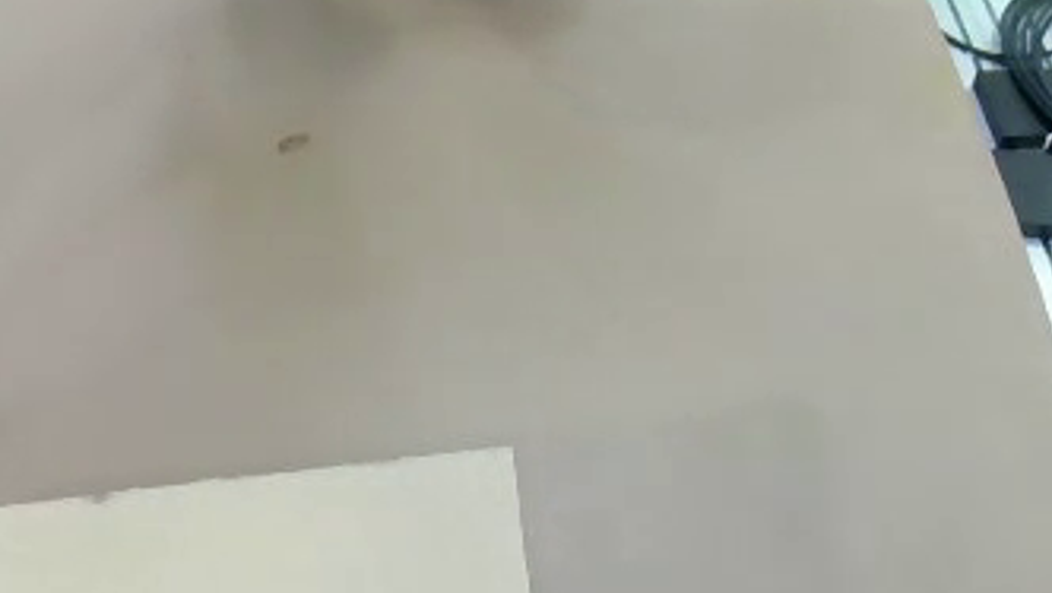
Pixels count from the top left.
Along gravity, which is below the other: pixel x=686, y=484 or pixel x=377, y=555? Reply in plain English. The one that's lower is pixel x=686, y=484.
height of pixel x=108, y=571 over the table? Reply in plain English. Relative to the table, the height of pixel x=108, y=571 is 11.6 centimetres.
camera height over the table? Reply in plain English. The lens's height over the table is 45.1 centimetres.
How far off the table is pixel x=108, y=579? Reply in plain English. Measured up from the table, pixel x=108, y=579 is at 11.6 centimetres.
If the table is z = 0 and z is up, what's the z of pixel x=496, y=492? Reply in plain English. Measured up from the table, pixel x=496, y=492 is at 11.6 centimetres.
